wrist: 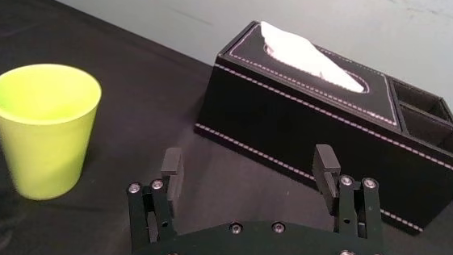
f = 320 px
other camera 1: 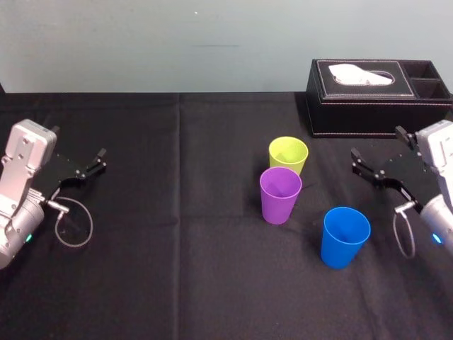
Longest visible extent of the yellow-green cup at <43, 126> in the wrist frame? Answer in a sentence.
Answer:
It comes to about 9.3 centimeters.
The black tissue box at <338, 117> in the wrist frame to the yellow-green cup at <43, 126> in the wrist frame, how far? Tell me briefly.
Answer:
Just about 22.0 centimeters.
